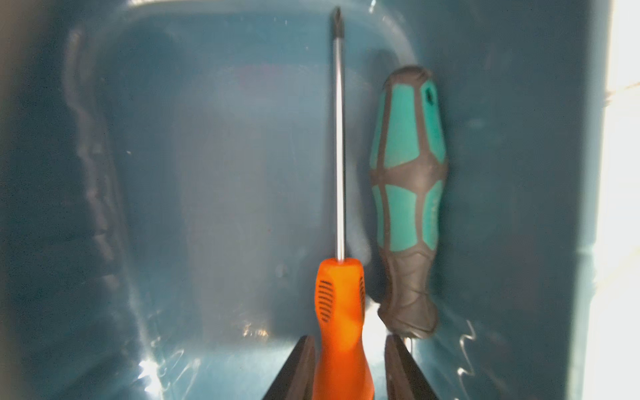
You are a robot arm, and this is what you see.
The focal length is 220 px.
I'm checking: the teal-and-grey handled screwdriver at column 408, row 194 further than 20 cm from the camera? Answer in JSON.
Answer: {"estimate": false}
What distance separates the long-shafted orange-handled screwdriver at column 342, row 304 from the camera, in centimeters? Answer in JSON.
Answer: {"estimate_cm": 9.0}
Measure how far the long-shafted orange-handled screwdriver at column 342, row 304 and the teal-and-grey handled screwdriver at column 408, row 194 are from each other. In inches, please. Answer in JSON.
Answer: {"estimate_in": 1.9}
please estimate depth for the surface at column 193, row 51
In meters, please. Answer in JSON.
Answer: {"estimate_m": 0.092}
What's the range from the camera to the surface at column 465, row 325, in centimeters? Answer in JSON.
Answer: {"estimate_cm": 9.1}
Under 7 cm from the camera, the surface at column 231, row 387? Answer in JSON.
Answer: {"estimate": false}
